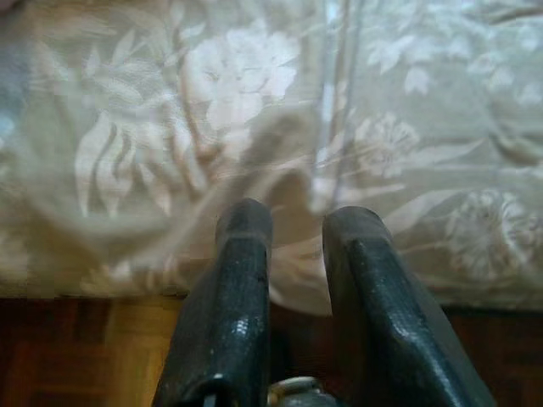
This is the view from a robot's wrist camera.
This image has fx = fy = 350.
At what distance from the camera does the surface at [95, 173] appear?
The surface at [95, 173] is at a depth of 0.276 m.
Estimate the distance between the camera and the surface at [152, 265].
From where the picture was taken, the surface at [152, 265] is about 0.282 m away.
Report the point-to-point distance between the flowered bedspread at [255, 103] and the surface at [389, 127].
The actual distance between the flowered bedspread at [255, 103] and the surface at [389, 127] is close to 0.117 m.
